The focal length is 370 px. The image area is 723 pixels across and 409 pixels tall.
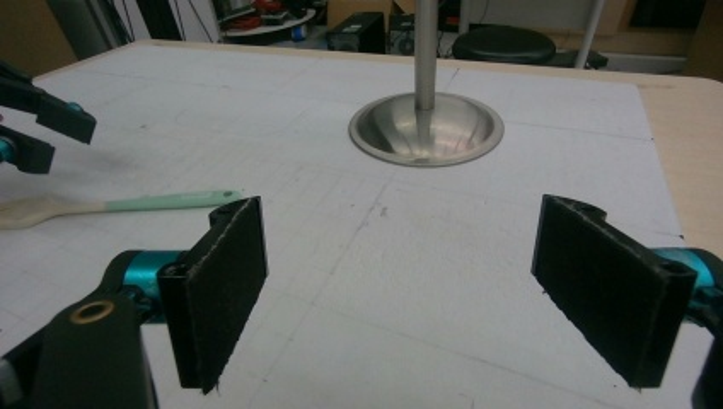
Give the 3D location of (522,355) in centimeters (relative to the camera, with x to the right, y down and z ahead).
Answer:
(8.0, 7.5, 18.2)

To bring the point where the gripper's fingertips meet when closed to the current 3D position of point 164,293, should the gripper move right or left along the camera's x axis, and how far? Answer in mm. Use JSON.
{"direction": "left", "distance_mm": 43}

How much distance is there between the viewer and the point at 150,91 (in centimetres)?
49.5

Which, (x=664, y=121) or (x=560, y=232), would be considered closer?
(x=560, y=232)

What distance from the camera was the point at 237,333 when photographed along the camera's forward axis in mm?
82

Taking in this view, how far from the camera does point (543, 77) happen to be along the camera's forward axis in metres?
0.441

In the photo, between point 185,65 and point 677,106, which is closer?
point 677,106

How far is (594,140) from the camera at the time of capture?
327 millimetres

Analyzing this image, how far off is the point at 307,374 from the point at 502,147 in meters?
0.249

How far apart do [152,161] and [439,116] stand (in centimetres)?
27.8

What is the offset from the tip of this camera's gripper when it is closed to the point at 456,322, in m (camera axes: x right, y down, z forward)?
(0.042, 0.057, 0.086)

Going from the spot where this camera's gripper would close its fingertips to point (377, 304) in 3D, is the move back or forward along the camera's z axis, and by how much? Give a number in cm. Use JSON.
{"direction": "forward", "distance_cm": 9.8}

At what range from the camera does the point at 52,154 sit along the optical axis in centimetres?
25.5

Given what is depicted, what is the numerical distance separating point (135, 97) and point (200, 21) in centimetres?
226.1

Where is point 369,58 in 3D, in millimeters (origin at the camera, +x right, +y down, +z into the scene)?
(11, -209, 533)

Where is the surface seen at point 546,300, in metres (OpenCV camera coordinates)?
(0.103, 0.054, 0.205)

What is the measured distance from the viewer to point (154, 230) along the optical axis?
272mm

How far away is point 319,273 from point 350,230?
4.1cm

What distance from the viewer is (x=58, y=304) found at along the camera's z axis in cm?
22.5

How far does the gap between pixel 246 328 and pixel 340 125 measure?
9.23 inches

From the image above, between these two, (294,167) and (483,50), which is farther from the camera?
(483,50)

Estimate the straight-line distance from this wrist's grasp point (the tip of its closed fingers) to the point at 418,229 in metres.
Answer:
0.147

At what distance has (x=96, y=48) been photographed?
6.559 ft

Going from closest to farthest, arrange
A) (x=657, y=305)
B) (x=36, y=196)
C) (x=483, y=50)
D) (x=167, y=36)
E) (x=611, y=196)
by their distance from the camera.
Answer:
(x=657, y=305)
(x=611, y=196)
(x=36, y=196)
(x=483, y=50)
(x=167, y=36)

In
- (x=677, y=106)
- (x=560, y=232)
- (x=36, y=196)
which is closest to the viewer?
(x=560, y=232)

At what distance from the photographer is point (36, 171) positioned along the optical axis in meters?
0.252

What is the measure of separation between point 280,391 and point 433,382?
0.240 feet
